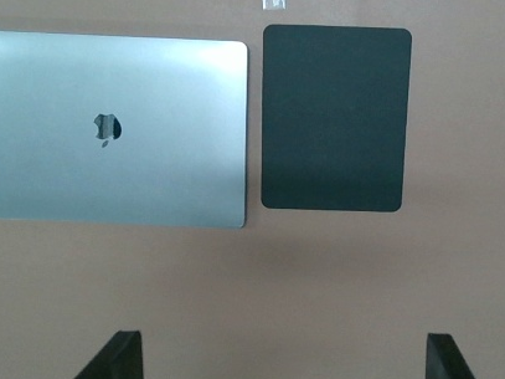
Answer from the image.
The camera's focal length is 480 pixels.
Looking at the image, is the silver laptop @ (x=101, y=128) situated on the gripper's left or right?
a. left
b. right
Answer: a
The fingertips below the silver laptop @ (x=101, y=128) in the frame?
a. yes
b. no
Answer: a
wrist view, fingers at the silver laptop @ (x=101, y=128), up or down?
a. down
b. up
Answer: b
